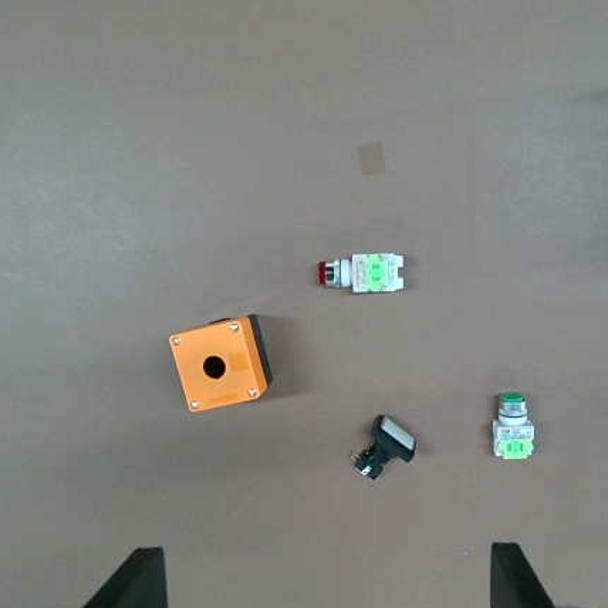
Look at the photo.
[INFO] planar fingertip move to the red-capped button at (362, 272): 0.01 metres to the right, then 0.10 metres up
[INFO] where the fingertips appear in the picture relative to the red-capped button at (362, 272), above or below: below
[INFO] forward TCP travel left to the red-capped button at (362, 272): 0.38 metres
